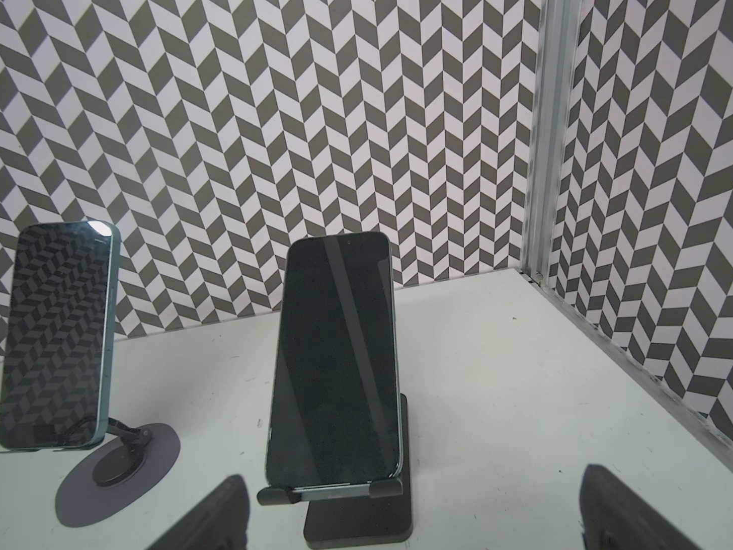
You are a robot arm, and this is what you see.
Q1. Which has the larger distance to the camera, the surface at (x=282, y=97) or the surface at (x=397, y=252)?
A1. the surface at (x=397, y=252)

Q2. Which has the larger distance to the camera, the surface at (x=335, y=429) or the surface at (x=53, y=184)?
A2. the surface at (x=53, y=184)

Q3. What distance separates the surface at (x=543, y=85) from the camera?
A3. approximately 41.8 cm

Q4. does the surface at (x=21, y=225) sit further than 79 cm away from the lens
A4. no

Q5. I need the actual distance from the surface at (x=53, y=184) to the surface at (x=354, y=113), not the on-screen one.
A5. approximately 35.8 cm

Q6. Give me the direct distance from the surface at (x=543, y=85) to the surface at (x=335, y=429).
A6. approximately 45.5 cm

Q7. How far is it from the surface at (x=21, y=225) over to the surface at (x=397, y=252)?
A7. approximately 46.0 cm

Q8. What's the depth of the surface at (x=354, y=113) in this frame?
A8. approximately 43.2 cm

